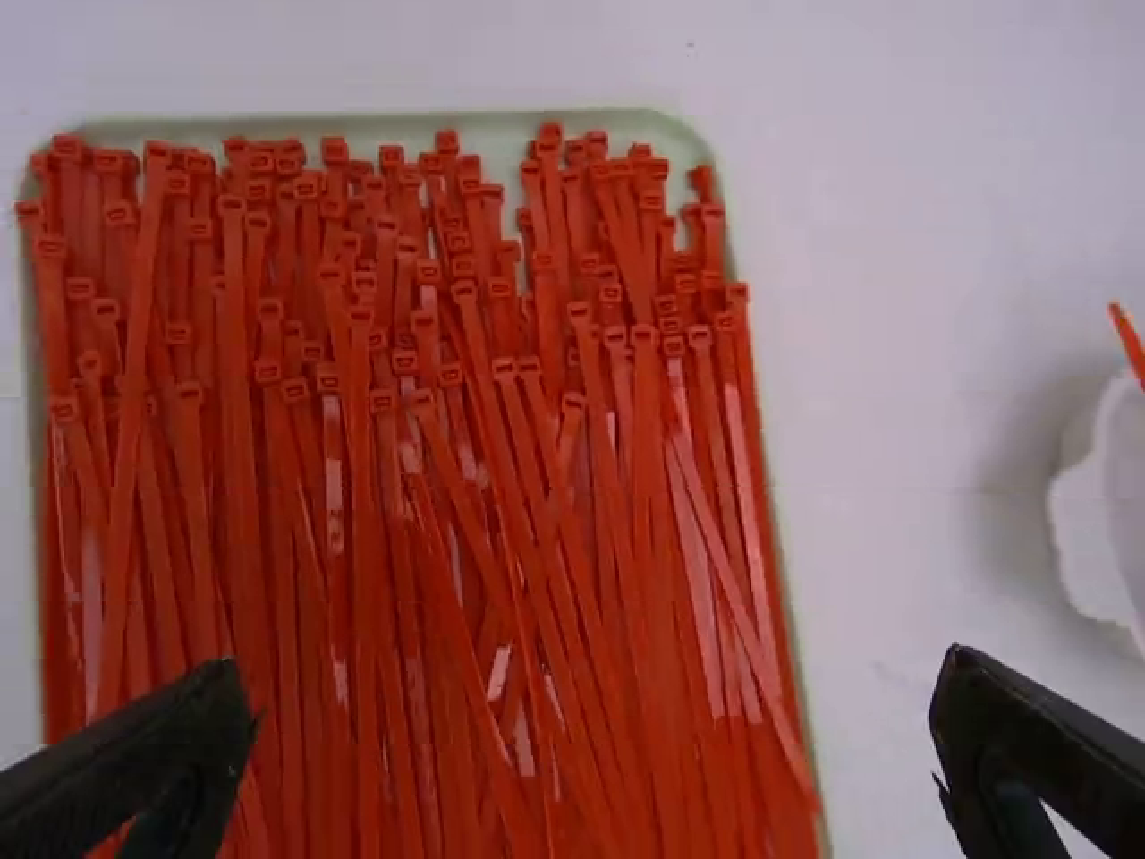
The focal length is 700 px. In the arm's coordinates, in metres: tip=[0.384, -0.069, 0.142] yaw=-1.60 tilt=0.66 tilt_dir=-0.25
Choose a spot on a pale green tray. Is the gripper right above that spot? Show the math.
Pale green tray: at (689, 135)
Going straight down, the gripper lands at: (515, 613)
Gap right in the image ~ 0.071 m
Gap up in the image ~ 0.197 m
Image right, in the arm's axes = (cos(yaw), sin(yaw)) = (cos(-1.60), sin(-1.60)) = (-0.029, -1.000)
Image up, in the arm's axes = (-sin(yaw), cos(yaw)) = (1.000, -0.029)
Move = gap right * image right + gap up * image up = 0.071 * (-0.029, -1.000) + 0.197 * (1.000, -0.029) = (0.195, -0.077) m
Goal = tip + move = (0.384, -0.069) + (0.195, -0.077) = (0.579, -0.146) m
Length of the move = sqrt(0.195**2 + (-0.077)**2) = 0.210 m
Lined up (within 0.02 m)? 0.210 >= 0.02, so no
